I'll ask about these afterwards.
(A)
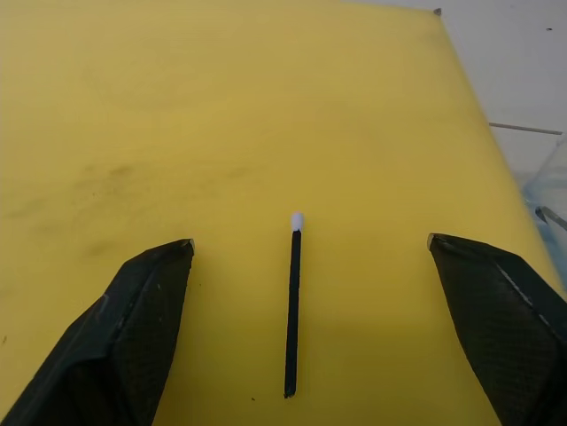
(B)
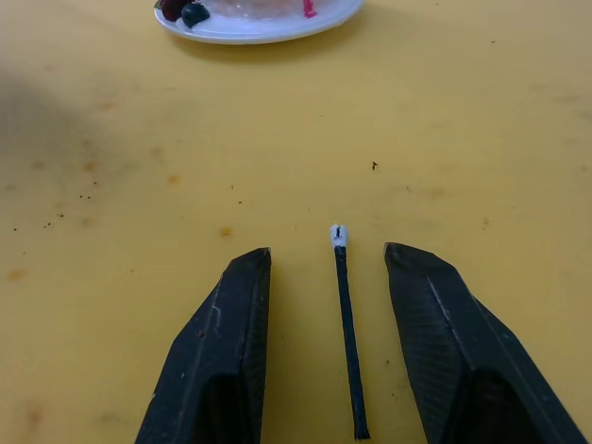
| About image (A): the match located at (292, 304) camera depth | 0.095m |
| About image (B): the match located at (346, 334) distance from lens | 0.094m |
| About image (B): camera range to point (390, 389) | 0.085m |
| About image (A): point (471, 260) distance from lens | 0.080m |
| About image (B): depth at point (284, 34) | 0.184m |
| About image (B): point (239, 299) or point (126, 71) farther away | point (126, 71) |
